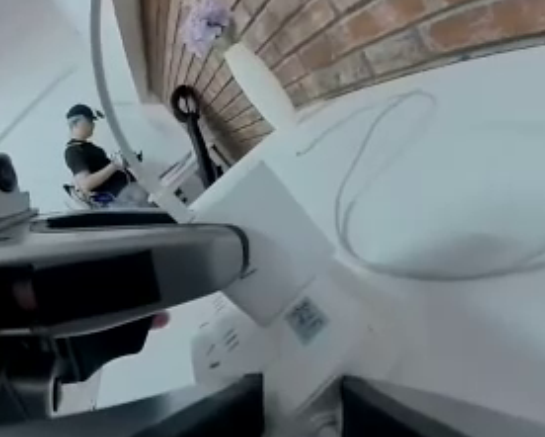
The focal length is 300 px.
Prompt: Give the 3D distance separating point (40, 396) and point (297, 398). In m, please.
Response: 0.110 metres

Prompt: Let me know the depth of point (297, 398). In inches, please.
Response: 4.1 inches

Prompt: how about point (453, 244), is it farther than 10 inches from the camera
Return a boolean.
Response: false

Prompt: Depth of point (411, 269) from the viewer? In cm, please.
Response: 15.2 centimetres

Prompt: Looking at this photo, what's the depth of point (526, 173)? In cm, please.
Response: 14.2 centimetres

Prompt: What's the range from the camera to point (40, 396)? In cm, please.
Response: 9.8 centimetres

